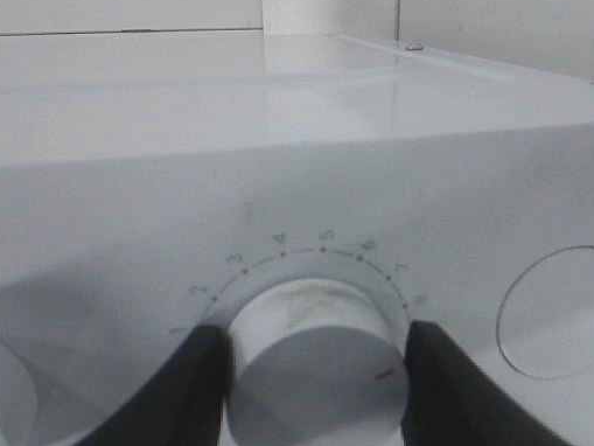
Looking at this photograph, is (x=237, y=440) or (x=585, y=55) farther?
(x=585, y=55)

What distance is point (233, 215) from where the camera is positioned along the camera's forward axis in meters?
0.104

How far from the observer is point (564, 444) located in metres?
0.084

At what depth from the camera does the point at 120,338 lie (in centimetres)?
11.1

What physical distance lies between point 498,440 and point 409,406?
2.8cm

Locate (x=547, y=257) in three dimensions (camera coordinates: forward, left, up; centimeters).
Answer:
(12.0, -5.2, -0.7)

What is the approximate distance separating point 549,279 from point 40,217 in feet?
0.326

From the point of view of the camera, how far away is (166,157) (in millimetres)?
99

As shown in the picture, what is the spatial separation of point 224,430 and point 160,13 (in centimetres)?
72.2

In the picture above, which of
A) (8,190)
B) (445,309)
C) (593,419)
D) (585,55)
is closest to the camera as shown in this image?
(8,190)

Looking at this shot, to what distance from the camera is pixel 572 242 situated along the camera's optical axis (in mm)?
120

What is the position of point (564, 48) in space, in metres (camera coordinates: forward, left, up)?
(0.200, -0.092, 0.060)

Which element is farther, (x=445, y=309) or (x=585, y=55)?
(x=585, y=55)

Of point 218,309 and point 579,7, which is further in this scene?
point 579,7

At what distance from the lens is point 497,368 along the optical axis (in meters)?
0.128

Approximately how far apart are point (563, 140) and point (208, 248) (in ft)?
0.233

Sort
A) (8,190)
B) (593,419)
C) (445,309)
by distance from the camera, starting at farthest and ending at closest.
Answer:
(593,419) → (445,309) → (8,190)

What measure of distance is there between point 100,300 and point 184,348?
0.018 metres

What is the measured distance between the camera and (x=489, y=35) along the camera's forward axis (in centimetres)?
25.2

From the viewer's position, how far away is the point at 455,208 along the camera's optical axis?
11.2 centimetres

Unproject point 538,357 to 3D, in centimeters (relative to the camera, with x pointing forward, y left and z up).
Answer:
(13.1, -5.4, -3.0)

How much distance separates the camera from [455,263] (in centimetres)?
11.6

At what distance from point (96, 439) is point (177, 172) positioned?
45 mm
